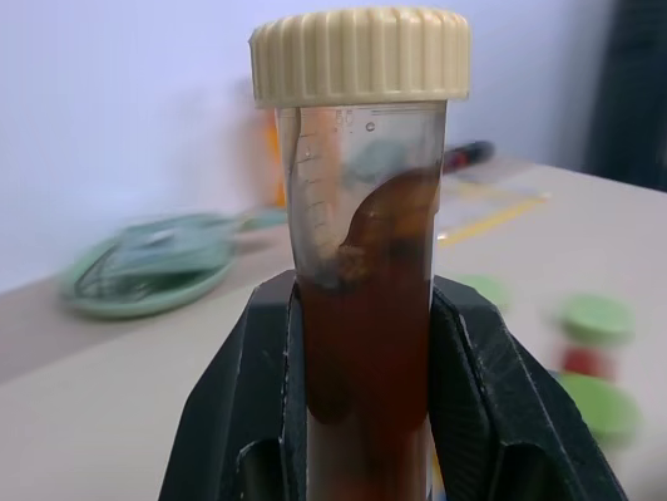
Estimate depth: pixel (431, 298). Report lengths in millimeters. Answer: 83 mm
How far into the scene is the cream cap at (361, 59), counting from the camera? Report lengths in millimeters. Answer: 67 mm
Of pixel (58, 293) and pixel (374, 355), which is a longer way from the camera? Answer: Pixel (58, 293)
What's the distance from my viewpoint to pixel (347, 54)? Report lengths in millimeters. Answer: 66 mm
